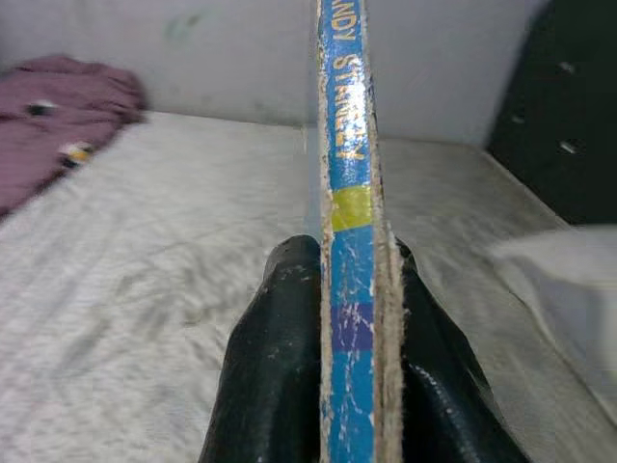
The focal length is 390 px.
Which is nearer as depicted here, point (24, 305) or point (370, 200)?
point (370, 200)

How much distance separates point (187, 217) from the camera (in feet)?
2.645

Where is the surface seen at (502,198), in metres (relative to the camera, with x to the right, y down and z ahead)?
(0.524, -0.096, 1.068)

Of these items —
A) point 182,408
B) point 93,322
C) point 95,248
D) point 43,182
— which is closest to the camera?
point 182,408

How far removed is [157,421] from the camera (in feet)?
1.449

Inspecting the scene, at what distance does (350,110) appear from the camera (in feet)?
0.240

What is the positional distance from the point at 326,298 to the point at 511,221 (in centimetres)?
102.0

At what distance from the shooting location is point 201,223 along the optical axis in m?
0.792

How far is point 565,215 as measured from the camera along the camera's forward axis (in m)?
0.983

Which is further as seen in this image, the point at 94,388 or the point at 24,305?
the point at 24,305

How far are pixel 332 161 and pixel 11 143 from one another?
1.165m

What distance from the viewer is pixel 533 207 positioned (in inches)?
40.82

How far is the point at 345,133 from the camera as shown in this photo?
7.1 centimetres

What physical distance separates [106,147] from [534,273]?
41.33 inches

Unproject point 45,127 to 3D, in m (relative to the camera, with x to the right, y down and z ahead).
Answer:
(-0.703, -0.279, 1.023)

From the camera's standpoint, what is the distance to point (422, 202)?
0.988 meters

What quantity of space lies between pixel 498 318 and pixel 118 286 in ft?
2.061

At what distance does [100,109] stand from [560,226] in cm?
130.4

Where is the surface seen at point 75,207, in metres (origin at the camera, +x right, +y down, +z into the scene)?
(-0.480, -0.052, 0.789)

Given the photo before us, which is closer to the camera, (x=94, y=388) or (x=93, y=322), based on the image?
(x=94, y=388)

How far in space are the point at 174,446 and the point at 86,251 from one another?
40.8 centimetres

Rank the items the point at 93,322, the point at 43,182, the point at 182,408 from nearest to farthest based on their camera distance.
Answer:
the point at 182,408 → the point at 93,322 → the point at 43,182

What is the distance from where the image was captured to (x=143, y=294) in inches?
23.88
